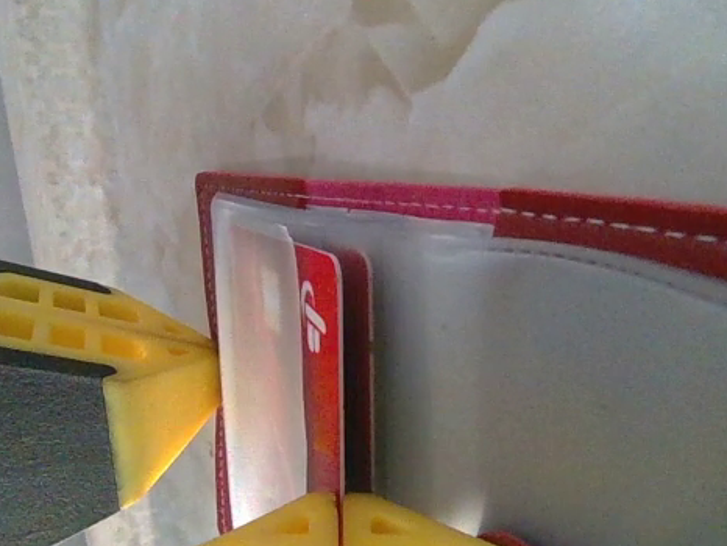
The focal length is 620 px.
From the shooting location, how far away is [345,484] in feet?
0.35

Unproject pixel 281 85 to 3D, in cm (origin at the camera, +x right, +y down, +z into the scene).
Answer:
(-1.6, -3.6, 12.0)

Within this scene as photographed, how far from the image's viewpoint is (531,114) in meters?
0.07

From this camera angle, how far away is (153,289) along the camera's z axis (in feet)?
0.71

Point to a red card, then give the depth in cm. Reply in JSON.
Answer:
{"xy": [322, 359], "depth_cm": 10.2}

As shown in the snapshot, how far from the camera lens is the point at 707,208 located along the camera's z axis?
0.190 ft

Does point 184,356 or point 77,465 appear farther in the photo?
point 184,356

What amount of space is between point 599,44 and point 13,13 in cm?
44.3

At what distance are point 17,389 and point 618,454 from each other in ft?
0.35

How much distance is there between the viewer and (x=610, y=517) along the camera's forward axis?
70 millimetres

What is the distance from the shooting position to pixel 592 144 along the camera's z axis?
0.07 m

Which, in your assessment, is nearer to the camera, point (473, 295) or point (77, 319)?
point (473, 295)

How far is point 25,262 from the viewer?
1.854 feet

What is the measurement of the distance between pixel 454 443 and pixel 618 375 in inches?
1.17

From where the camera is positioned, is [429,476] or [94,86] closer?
[429,476]

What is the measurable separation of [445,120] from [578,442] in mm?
45

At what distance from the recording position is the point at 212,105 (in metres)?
0.15

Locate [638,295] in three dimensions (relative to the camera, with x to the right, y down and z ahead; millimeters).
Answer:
(28, 2, 65)
